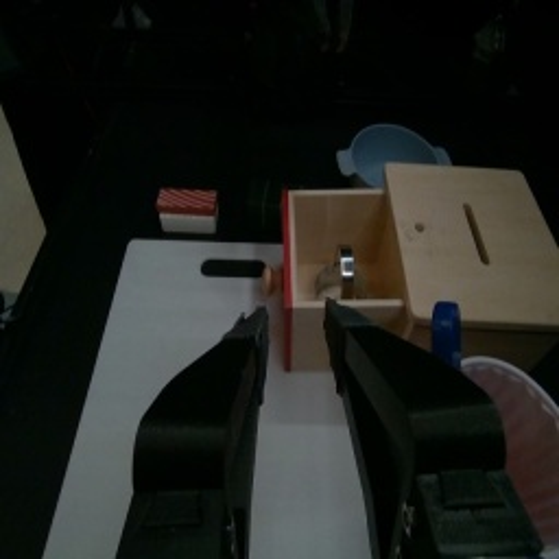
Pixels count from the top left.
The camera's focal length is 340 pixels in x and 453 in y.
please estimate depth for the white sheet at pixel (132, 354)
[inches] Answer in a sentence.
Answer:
In camera coordinates, the white sheet at pixel (132, 354) has a depth of 14.1in.
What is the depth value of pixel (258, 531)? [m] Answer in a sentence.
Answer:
Pixel (258, 531) appears at a camera distance of 0.282m.
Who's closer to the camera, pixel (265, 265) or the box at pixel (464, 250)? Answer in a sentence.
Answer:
Comparing how far pixel (265, 265) and the box at pixel (464, 250) are from the camera, the nearer is the box at pixel (464, 250).
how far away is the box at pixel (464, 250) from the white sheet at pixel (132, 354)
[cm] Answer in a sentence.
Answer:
A string stretched from the white sheet at pixel (132, 354) to the box at pixel (464, 250) would measure 33.8cm.
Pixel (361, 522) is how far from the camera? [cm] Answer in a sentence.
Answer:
Seen from the camera, pixel (361, 522) lies at a depth of 28.8cm.
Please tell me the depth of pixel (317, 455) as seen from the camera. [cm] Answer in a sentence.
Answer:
Relative to the camera, pixel (317, 455) sits at a depth of 31.6cm.
